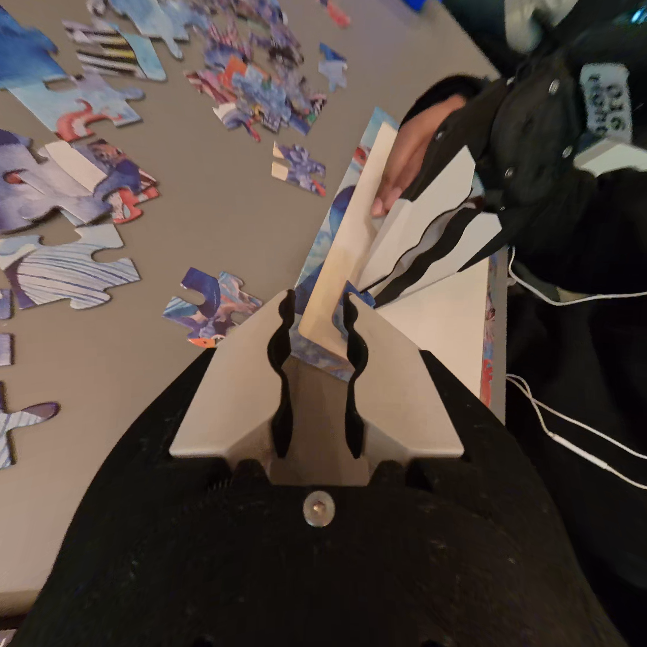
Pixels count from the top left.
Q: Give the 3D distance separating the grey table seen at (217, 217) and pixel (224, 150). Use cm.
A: 5.6cm
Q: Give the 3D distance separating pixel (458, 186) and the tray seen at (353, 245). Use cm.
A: 8.7cm
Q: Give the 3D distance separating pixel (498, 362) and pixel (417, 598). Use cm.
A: 29.2cm
